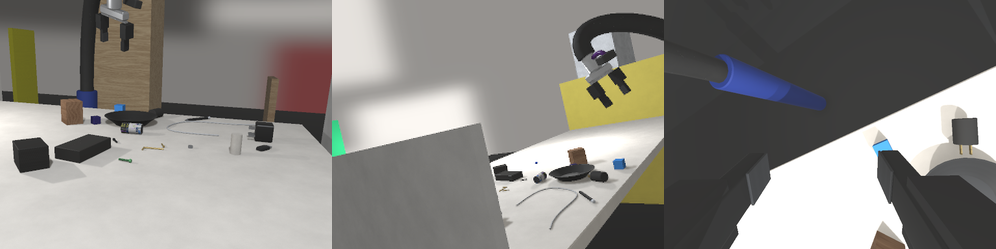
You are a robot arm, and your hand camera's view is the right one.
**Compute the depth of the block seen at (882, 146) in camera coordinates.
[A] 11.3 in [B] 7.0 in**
A

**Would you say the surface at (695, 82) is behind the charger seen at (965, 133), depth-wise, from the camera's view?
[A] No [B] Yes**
B

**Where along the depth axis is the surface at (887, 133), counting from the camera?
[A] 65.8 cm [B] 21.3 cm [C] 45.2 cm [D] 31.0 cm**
D

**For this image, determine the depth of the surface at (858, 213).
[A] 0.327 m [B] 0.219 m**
A

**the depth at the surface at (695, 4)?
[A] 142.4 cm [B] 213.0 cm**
A

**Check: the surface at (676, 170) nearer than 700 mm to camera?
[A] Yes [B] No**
B

